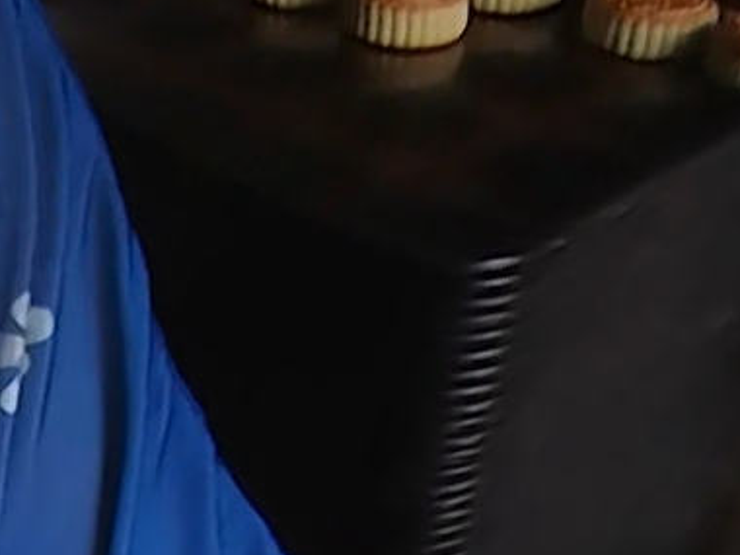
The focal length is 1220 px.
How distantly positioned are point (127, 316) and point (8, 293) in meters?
0.028

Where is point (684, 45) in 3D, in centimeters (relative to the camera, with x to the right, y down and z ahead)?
(18.6, -13.6, 76.0)

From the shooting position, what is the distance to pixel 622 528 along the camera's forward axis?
73.6 cm

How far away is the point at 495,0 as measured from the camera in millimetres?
848

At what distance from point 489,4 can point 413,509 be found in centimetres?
43.1

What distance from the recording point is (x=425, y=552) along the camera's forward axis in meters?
0.540

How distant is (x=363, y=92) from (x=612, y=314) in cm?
22.3

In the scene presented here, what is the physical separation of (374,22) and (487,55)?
0.249 feet

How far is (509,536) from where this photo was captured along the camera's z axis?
65.0 cm

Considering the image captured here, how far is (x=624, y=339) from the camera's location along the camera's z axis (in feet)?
2.080

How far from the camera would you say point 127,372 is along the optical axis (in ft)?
0.755

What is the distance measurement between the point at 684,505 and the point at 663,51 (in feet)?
0.910

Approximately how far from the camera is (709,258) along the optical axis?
64.1cm

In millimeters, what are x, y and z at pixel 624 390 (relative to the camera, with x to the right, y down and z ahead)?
(135, 61, 662)

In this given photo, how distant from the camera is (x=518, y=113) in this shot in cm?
71.4

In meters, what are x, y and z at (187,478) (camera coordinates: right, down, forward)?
(-0.037, 0.041, 0.244)

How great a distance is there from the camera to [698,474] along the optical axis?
0.758m

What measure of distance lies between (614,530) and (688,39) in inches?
11.62
